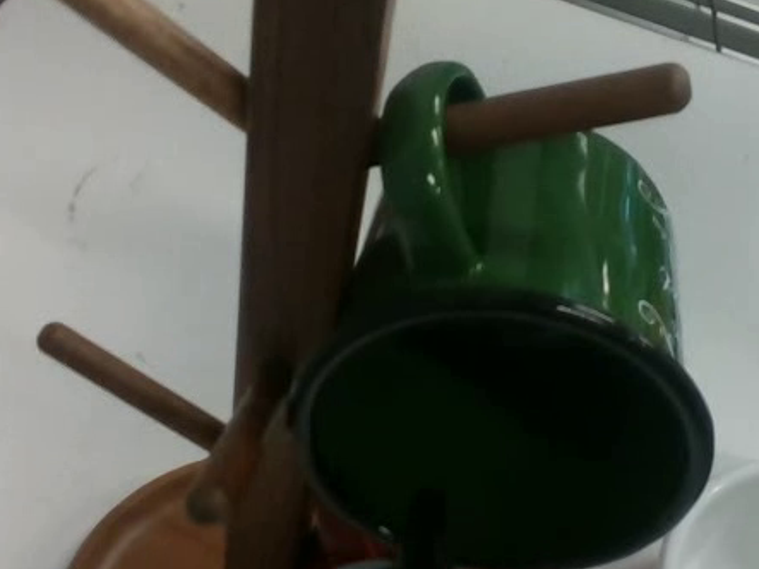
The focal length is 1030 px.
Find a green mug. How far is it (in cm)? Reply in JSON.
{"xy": [499, 374], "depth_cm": 26.3}
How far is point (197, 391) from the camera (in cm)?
48.5
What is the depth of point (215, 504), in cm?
19.5
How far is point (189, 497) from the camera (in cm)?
19.8
